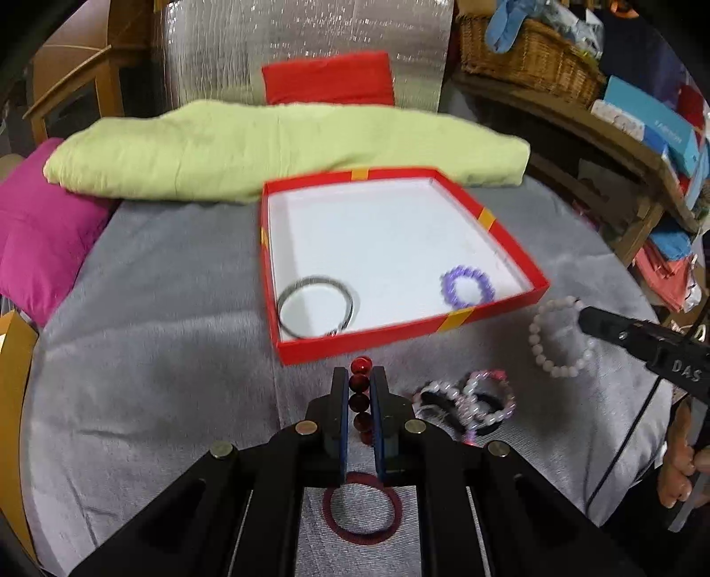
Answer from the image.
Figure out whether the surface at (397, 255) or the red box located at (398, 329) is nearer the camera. From the camera's viewpoint, the closer of the red box located at (398, 329) and the surface at (397, 255) is the red box located at (398, 329).
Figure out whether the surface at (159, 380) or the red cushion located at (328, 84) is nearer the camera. From the camera's viewpoint, the closer of the red cushion located at (328, 84) and the surface at (159, 380) is the surface at (159, 380).
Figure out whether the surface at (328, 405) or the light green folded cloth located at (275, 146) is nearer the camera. From the camera's viewpoint, the closer of the light green folded cloth located at (275, 146) and the surface at (328, 405) is the surface at (328, 405).
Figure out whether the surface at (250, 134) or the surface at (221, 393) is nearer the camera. From the camera's viewpoint, the closer of the surface at (221, 393) and the surface at (250, 134) is the surface at (221, 393).
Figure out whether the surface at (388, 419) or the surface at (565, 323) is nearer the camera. From the camera's viewpoint, the closer of the surface at (565, 323) and the surface at (388, 419) is the surface at (388, 419).
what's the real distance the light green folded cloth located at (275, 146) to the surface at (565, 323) The straight-line distance between the light green folded cloth located at (275, 146) and the surface at (565, 323) is 44.0 cm.
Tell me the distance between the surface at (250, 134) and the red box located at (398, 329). Measured in 3D, the distance from the surface at (250, 134) to the red box located at (398, 329) is 36.0 cm.
